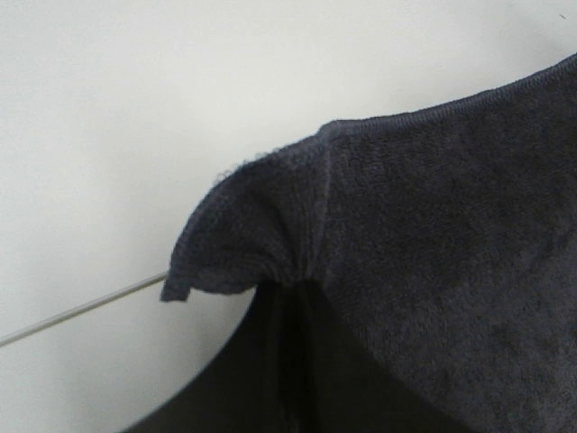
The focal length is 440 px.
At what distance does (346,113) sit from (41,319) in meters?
0.232

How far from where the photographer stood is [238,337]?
87 mm

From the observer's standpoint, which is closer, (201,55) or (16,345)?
(16,345)

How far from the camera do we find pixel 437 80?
0.360 meters

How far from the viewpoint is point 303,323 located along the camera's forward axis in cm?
9.4

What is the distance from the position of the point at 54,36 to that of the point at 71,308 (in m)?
0.212

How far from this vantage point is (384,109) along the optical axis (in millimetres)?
335

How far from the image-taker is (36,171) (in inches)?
10.68

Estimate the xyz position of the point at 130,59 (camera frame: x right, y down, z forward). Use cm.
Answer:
(-11.5, -10.1, 33.0)

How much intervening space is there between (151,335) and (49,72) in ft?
0.667

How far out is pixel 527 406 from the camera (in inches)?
8.81

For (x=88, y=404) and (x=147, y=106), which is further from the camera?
(x=147, y=106)

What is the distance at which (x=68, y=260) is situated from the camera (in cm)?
24.5

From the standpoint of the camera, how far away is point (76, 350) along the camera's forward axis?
222 millimetres

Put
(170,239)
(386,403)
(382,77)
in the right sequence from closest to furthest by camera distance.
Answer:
(386,403), (170,239), (382,77)

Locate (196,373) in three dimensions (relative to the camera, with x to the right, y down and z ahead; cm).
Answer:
(-4.5, 8.7, 22.3)

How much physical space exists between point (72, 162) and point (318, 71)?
0.189 metres

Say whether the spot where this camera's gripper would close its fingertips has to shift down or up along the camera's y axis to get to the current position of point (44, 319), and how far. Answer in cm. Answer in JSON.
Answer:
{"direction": "down", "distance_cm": 3.0}

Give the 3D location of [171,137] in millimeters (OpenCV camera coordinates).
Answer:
(-77, -39, 297)

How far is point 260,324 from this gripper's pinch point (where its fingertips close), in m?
0.030

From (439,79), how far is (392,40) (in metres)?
0.055

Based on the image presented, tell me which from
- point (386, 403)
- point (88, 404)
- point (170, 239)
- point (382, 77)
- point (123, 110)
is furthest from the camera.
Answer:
point (382, 77)

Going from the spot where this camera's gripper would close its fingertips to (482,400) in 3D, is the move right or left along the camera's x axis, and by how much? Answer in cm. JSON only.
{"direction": "right", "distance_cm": 9.6}

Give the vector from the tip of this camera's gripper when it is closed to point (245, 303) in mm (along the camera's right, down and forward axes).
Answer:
(-22, 27, 123)

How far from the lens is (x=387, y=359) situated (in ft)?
0.677
